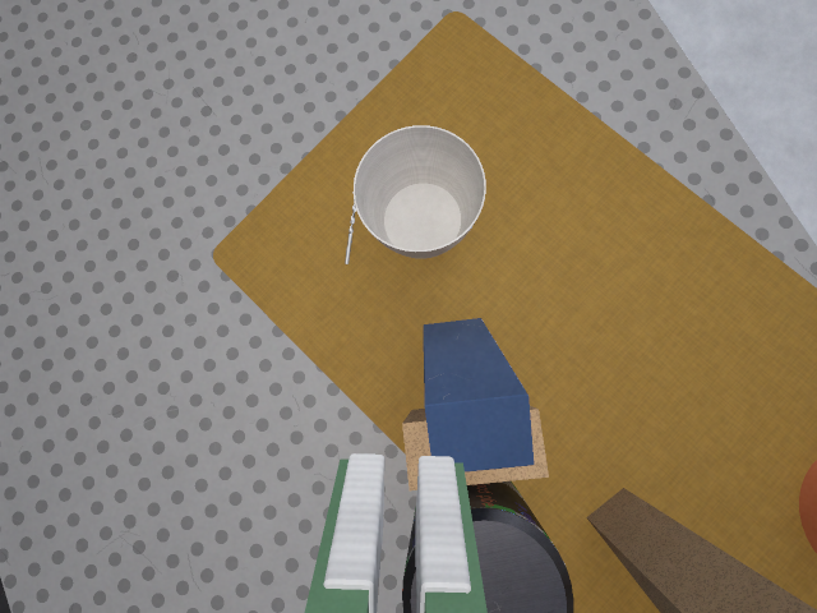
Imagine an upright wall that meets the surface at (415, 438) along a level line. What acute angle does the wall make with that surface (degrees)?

90 deg

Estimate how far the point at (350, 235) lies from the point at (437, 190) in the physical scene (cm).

7.3 cm

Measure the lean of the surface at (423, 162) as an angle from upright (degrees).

13 deg

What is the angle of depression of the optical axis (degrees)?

81 deg

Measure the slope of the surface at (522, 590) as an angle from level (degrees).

0 deg

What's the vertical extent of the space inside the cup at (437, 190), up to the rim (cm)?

5.8 cm

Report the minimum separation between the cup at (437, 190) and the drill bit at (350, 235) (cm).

2.0 cm

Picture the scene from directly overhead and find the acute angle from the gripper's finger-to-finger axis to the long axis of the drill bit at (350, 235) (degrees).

85 deg

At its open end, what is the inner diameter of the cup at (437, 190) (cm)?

7.9 cm

